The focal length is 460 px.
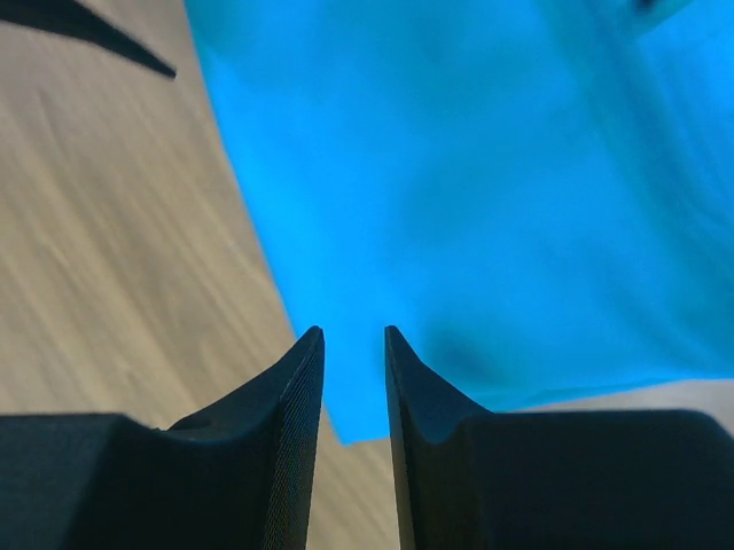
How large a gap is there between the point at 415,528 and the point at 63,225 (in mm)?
302

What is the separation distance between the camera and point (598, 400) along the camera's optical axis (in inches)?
7.30

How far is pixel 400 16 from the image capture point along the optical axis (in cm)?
17.8

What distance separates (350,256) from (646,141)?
12.4 cm

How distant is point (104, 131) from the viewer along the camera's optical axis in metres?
0.257

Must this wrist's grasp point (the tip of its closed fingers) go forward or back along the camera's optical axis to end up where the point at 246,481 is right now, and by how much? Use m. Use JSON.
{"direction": "back", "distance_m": 0.090}

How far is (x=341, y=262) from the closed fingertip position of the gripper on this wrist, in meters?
0.069

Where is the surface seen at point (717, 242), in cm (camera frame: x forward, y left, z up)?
(15.7, -12.2, 1.3)

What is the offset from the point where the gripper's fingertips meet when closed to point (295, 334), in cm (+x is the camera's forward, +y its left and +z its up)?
(8.6, 3.3, -1.0)

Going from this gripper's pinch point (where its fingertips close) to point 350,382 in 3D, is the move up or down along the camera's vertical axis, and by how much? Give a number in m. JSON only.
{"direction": "down", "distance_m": 0.032}

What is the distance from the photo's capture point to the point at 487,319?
19.1 centimetres

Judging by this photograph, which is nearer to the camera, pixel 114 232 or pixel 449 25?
pixel 449 25

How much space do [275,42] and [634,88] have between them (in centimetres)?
14.6

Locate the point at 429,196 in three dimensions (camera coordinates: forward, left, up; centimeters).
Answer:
(19.0, -2.5, 3.4)

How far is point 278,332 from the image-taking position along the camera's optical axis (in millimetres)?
239

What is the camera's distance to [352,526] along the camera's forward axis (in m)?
0.244

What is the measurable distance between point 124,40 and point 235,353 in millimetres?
161

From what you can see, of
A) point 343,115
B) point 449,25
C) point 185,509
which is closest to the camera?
point 185,509

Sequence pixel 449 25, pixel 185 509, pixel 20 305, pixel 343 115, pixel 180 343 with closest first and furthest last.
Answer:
pixel 185 509, pixel 449 25, pixel 343 115, pixel 180 343, pixel 20 305

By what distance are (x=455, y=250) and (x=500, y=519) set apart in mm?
164

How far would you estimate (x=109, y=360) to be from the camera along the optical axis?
29.0 cm

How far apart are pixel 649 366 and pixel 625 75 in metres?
0.108

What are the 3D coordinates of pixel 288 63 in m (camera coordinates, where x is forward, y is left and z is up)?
(0.200, 0.036, 0.095)

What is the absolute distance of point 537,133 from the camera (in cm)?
17.0

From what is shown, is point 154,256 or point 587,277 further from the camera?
point 154,256

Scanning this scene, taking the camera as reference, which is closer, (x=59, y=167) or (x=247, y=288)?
(x=247, y=288)

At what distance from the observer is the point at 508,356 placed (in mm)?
191
